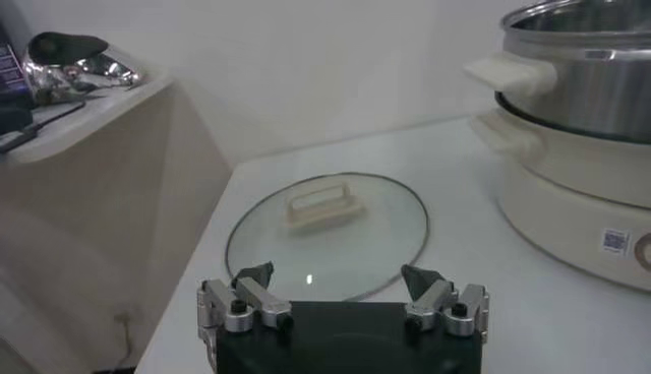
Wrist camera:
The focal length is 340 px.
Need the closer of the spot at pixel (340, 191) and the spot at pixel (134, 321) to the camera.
the spot at pixel (340, 191)
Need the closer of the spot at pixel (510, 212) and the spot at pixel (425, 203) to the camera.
the spot at pixel (510, 212)
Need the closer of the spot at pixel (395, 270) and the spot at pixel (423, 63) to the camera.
the spot at pixel (395, 270)
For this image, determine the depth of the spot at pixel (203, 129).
around 69.5cm
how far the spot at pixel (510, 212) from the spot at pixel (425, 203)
around 11.0cm
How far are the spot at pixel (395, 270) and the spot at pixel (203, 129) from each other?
around 51.0cm
